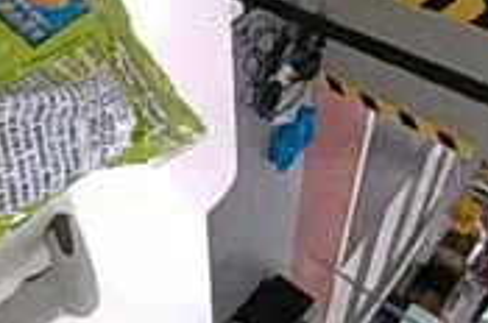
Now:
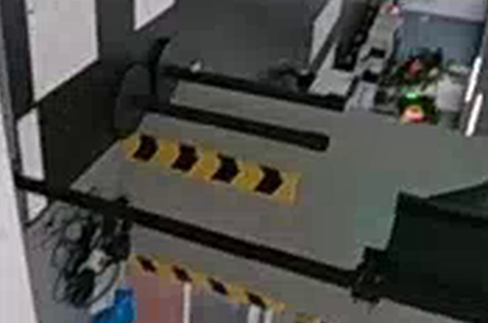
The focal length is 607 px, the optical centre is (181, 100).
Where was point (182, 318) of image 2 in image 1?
[361, 146]
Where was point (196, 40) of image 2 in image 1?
out of view
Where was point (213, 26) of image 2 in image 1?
out of view
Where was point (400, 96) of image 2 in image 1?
out of view
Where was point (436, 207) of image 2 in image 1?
out of view
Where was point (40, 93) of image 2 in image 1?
out of view
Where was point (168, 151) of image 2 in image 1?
out of view
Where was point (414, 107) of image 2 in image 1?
out of view
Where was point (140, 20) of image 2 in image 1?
out of view
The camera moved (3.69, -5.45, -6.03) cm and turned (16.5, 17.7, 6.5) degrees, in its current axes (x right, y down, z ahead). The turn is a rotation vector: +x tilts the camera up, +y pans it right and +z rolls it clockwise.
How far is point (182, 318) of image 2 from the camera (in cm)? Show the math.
Match in image 1: (361, 146)
Lens distortion: small
With the camera's turn undone = (361, 146) rotated by (-16.5, -17.7, -6.5) degrees = (187, 315)
Shift in x = 187 - 182 = 5 px, too small to triangulate
Depth by eye: about 427.9 cm
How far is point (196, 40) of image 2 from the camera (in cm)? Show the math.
Match in image 1: out of view, so can't triangulate
Depth by eye: about 335.8 cm
